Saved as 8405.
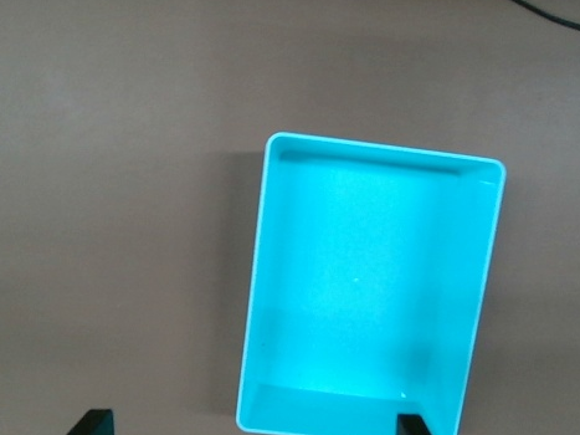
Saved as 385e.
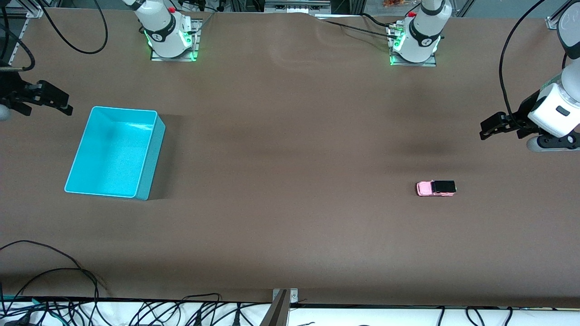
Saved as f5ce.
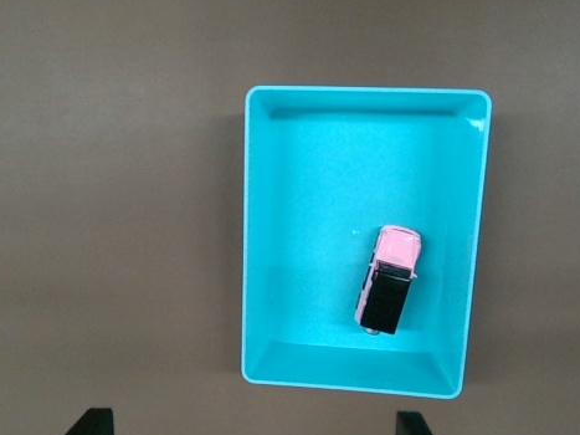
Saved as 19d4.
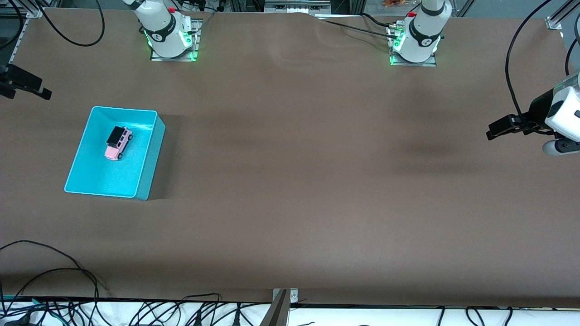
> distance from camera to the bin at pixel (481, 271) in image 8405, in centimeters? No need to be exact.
49
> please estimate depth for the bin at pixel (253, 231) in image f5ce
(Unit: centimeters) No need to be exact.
54
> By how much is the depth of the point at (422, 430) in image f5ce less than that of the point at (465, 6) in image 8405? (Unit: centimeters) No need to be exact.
44
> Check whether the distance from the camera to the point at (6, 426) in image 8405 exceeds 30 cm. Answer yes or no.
yes
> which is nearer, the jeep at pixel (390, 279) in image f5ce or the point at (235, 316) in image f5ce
jeep at pixel (390, 279) in image f5ce
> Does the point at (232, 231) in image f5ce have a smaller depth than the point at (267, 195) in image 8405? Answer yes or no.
no
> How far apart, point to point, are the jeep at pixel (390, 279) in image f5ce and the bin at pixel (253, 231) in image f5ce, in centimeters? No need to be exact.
16
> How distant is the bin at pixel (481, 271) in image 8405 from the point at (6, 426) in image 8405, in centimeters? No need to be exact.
63
